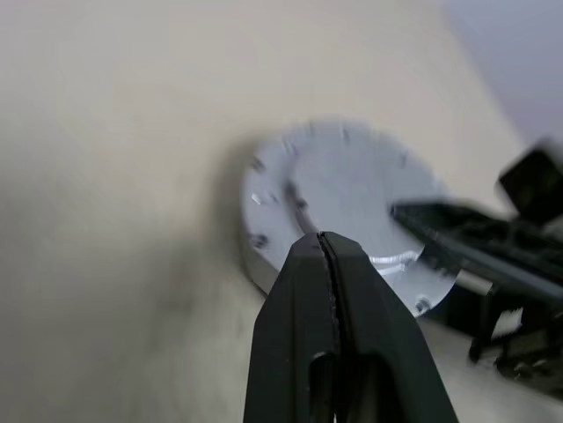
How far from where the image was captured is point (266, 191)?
14.1 cm

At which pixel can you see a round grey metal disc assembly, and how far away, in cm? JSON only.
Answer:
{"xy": [347, 198], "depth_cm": 13.6}

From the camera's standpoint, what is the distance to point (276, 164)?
0.484 ft

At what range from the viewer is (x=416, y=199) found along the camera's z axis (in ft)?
0.466

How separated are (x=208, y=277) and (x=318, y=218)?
0.057 metres

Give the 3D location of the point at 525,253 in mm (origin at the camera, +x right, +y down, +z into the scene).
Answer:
(88, 14, 124)

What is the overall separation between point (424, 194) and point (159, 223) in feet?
0.370

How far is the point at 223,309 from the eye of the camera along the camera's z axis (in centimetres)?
14.8

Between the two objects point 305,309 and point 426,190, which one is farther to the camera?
point 426,190

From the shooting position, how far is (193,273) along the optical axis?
148mm

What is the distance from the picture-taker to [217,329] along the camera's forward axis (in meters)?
0.144

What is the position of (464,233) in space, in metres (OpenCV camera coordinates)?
(0.068, 0.007, 0.129)

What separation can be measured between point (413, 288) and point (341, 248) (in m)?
0.056

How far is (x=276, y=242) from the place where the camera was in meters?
0.131

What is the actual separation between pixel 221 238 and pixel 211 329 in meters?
0.041

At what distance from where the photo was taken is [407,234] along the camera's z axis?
0.132 metres

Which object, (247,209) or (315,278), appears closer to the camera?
(315,278)
